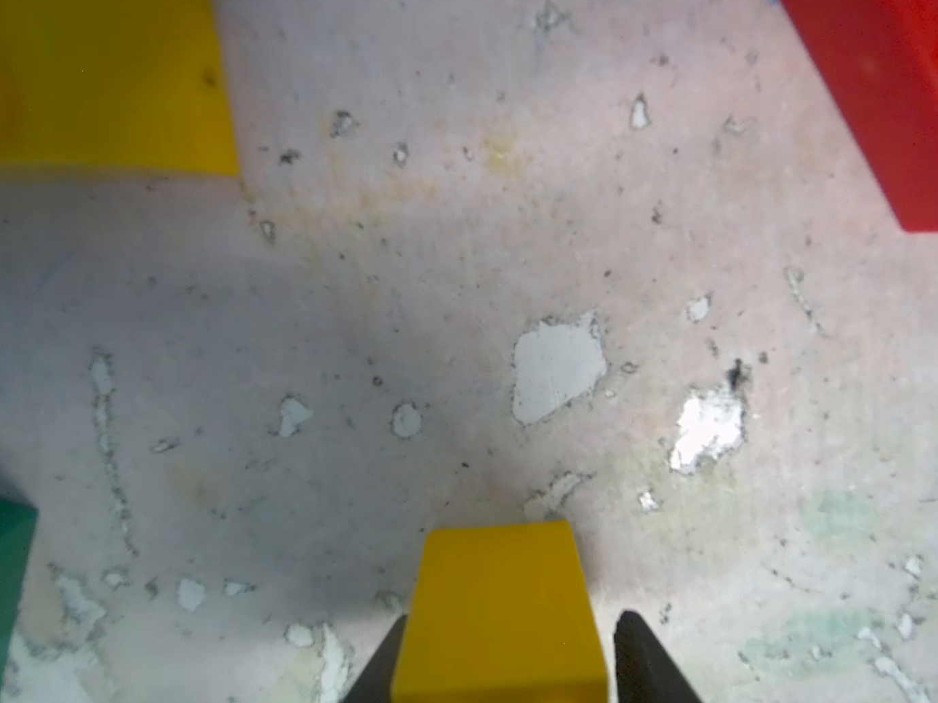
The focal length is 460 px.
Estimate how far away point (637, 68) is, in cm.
8.1
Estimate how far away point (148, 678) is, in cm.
10.9
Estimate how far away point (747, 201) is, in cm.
8.7
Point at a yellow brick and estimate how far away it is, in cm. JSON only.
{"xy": [502, 673], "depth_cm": 6.6}
